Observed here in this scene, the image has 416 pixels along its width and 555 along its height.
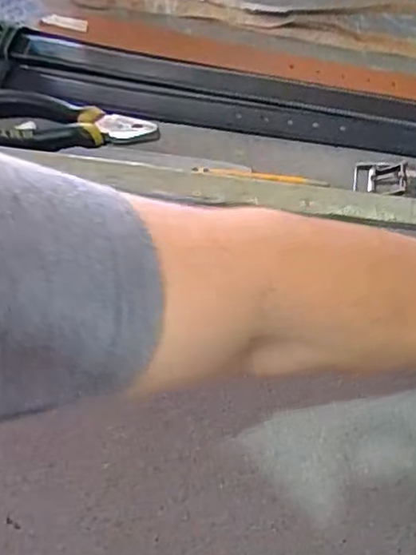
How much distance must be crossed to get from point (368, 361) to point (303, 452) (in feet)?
0.36

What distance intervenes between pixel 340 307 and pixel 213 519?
0.18 meters

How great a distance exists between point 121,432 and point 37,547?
0.09 m

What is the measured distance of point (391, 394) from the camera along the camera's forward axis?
0.35m

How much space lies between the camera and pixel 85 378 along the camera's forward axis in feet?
0.66

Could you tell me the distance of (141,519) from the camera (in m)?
0.34

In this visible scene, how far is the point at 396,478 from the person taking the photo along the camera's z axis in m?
0.32

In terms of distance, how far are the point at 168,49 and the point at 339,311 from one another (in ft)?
1.43

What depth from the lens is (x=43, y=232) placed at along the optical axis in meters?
0.19

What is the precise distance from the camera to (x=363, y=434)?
0.34m

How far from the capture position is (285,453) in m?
0.35

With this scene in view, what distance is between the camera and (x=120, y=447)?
0.36 metres

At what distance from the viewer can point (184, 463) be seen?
353 millimetres

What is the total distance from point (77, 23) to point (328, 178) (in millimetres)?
302

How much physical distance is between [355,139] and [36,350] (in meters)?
0.41

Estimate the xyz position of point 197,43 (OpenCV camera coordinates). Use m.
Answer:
(-0.003, -0.225, 0.598)

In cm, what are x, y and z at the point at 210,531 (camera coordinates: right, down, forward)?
(0.1, 16.6, 32.8)

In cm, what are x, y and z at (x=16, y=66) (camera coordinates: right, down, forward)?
(-17.1, -18.7, 58.7)
